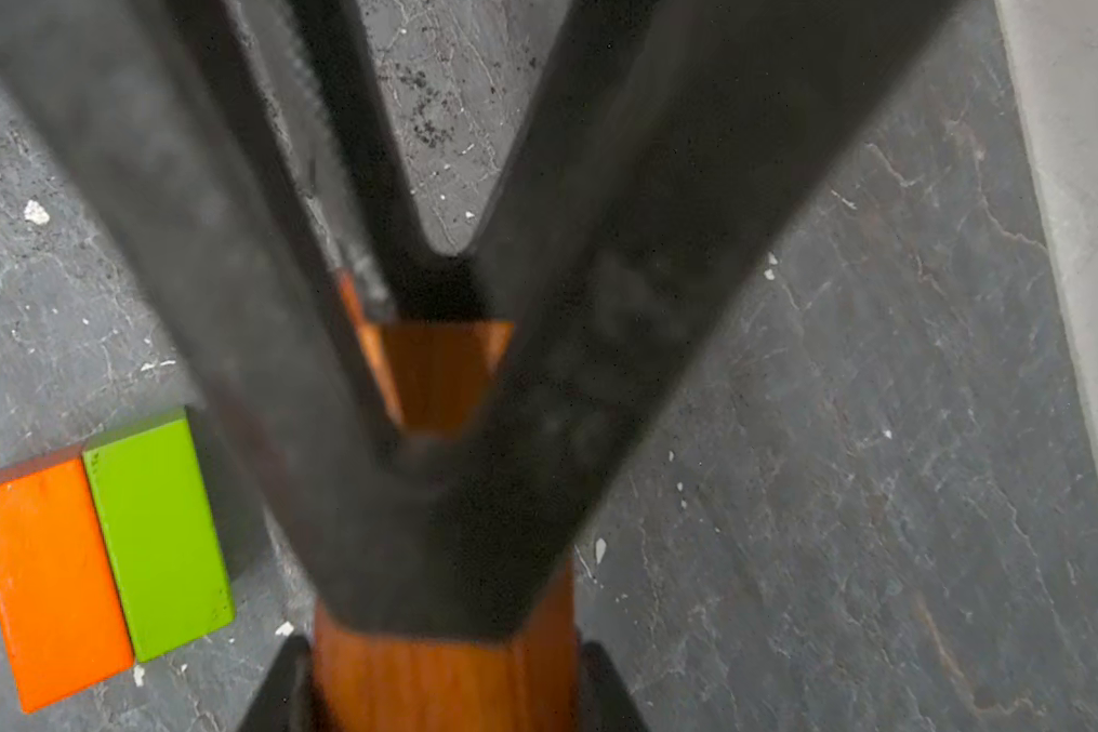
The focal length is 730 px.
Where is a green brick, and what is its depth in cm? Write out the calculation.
Position in the image: (161, 544)
Edges: (132, 428), (188, 640)
Apparent span = sqrt((188 - 132)**2 + (640 - 428)**2) = 219 px
Actual span ~ 6.0 cm
Depth = focal length * actual span / apparent span = 730 * 6.0 / 219 = 20.0 cm
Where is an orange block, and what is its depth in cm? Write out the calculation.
Position in the image: (31, 508)
Edges: (20, 464), (79, 689)
Apparent span = sqrt((79 - 20)**2 + (689 - 464)**2) = 233 px
Actual span ~ 6.1 cm
Depth = focal length * actual span / apparent span = 730 * 6.1 / 233 = 19.1 cm
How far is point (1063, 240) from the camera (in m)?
0.439
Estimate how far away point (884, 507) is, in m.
0.367
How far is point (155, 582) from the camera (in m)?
0.211
